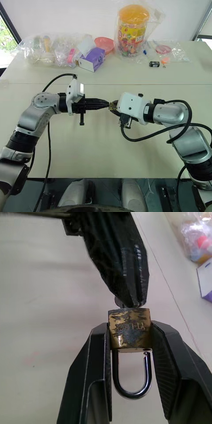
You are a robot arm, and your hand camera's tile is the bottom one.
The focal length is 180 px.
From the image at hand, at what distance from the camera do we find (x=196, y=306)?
31.5cm

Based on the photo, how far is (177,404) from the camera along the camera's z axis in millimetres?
63

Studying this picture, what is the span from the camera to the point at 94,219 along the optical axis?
104mm

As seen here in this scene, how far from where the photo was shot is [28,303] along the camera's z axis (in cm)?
19.1

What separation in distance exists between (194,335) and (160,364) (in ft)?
0.732

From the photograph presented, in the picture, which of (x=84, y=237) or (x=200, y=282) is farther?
(x=200, y=282)

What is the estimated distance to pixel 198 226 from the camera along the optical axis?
370 mm

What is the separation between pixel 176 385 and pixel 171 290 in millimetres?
282

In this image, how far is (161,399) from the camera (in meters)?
0.075

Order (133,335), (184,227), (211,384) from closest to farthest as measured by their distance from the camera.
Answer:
(211,384) → (133,335) → (184,227)

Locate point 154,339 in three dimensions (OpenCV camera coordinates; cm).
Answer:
(2.4, 1.1, 8.6)

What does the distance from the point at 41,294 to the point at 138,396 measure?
0.158 m

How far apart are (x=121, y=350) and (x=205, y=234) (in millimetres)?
371

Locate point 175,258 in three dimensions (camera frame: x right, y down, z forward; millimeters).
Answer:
(156, -135, 386)

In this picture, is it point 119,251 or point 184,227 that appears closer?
point 119,251

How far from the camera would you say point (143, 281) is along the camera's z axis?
3.86 inches

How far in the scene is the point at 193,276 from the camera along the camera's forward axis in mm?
372

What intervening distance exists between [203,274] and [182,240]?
0.127 metres

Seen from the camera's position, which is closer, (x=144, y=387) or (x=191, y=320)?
(x=144, y=387)

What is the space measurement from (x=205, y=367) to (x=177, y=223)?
0.490 metres

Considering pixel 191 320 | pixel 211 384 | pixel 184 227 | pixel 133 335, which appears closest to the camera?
pixel 211 384

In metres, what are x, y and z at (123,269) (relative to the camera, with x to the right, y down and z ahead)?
(0.010, -0.027, 0.095)

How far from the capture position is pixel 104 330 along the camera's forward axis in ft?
0.283
